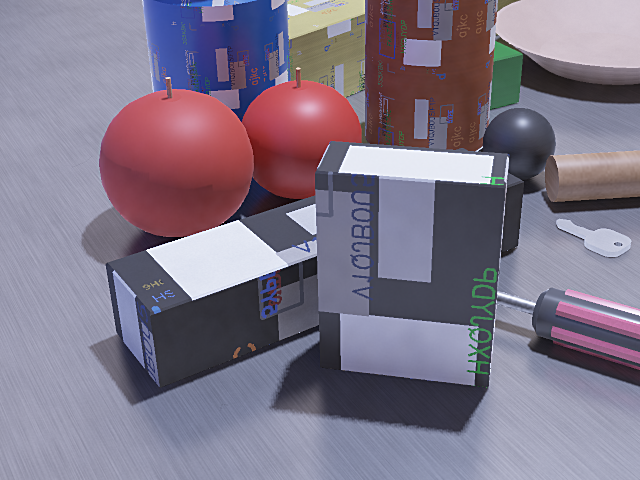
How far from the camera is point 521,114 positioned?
526 mm

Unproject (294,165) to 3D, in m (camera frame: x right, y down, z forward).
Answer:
(-0.013, -0.038, 0.497)

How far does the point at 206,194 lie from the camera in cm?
46.4

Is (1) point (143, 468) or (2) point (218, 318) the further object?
(2) point (218, 318)

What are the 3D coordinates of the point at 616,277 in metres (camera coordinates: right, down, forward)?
(0.140, 0.018, 0.459)

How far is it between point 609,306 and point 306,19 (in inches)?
12.18

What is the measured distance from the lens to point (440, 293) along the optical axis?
37.3 centimetres

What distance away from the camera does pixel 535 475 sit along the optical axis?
13.78 inches

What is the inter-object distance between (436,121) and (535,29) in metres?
0.229

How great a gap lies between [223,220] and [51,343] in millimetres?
107

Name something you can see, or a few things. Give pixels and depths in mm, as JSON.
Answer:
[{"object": "box", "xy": [409, 260], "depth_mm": 369}]

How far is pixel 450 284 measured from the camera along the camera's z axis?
0.370 meters

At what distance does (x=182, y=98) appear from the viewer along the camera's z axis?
0.474m

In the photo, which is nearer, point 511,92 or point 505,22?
point 511,92

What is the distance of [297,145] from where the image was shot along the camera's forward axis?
0.493 meters

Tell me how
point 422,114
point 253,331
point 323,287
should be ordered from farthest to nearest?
point 422,114 → point 253,331 → point 323,287

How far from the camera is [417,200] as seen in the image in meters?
0.355

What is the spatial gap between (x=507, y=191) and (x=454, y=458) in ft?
0.496
